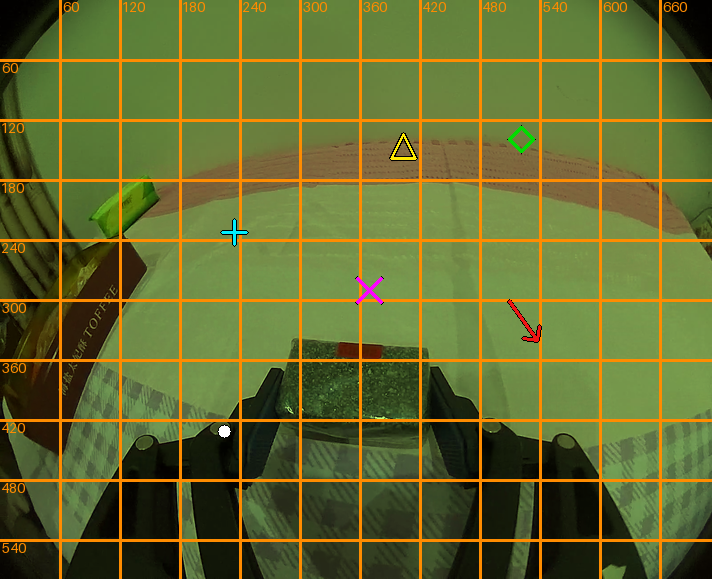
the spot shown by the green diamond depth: 0.303 m.
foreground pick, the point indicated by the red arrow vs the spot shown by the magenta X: The point indicated by the red arrow.
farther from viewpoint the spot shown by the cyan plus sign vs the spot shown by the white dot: The spot shown by the cyan plus sign.
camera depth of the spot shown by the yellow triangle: 0.333 m.
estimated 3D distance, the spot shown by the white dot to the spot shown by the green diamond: 0.471 m.
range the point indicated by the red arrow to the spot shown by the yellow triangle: 0.316 m.
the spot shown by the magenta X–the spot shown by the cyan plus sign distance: 0.158 m.
